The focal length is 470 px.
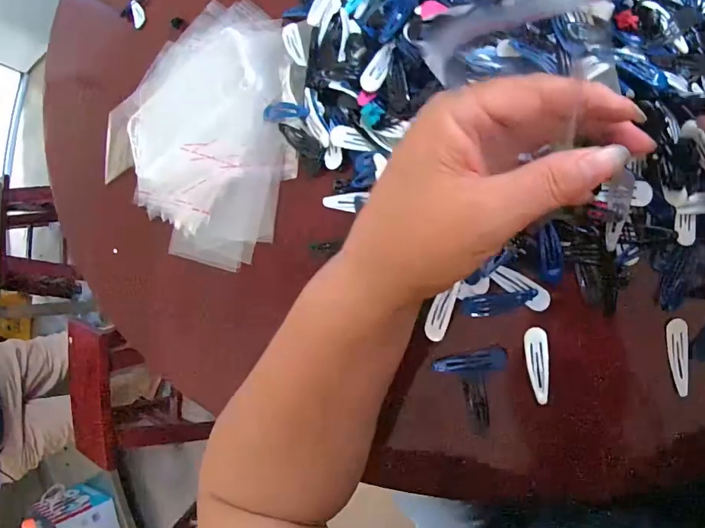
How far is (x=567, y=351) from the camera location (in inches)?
9.90

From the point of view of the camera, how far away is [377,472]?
0.328 metres

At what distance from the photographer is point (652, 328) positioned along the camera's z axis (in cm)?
23.0

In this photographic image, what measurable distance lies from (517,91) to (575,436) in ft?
0.690

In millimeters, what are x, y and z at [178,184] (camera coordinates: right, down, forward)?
(-147, -62, 363)

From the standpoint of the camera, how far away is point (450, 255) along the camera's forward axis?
173mm

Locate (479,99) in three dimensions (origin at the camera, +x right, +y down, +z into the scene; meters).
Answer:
(0.046, -0.065, 0.170)

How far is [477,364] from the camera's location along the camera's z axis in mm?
273

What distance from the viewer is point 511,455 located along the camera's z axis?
0.271 meters

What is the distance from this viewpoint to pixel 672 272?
22.4 cm

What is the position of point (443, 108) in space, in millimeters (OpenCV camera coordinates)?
(33, -61, 175)

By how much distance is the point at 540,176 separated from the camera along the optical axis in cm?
15.9

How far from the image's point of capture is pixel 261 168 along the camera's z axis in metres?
0.338
